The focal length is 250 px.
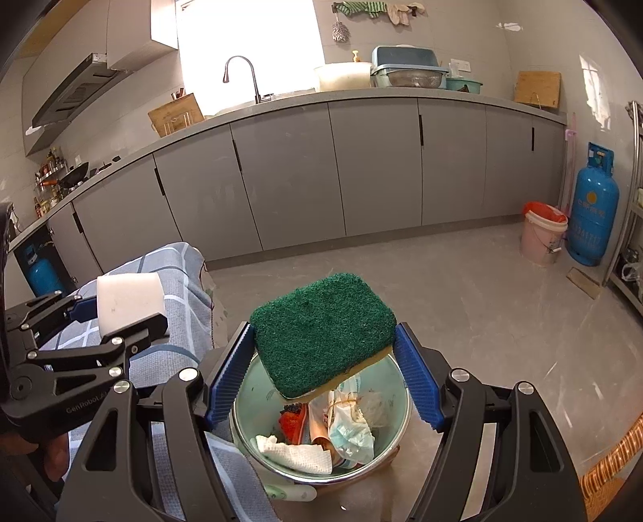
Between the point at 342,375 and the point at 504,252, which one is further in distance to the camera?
the point at 504,252

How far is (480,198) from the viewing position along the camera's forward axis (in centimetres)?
113.5

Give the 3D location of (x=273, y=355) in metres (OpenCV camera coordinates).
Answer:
(-0.022, 0.042, 0.107)

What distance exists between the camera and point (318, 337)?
0.112 m

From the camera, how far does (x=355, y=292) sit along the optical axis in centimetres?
13.1

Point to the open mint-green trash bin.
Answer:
(392, 369)

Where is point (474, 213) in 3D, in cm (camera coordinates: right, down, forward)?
(85.6, -28.3, 119.0)

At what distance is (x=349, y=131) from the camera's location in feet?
3.111

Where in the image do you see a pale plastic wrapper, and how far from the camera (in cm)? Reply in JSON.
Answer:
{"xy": [351, 432], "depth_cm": 25.4}

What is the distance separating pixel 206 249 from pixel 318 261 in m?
0.591

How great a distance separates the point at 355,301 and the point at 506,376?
773 millimetres

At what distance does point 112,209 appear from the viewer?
1.015m

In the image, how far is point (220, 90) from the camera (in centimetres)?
120.7

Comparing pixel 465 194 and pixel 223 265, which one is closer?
pixel 465 194

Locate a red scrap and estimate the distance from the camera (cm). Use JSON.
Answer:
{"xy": [291, 423], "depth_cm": 33.3}

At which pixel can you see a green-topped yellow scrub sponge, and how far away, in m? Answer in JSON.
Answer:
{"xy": [323, 331], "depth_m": 0.115}

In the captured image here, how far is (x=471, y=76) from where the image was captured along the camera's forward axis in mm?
1168

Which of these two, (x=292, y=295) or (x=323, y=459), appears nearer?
(x=292, y=295)

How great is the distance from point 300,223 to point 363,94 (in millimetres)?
670

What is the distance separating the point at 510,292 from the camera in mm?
822

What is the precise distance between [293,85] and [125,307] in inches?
62.76
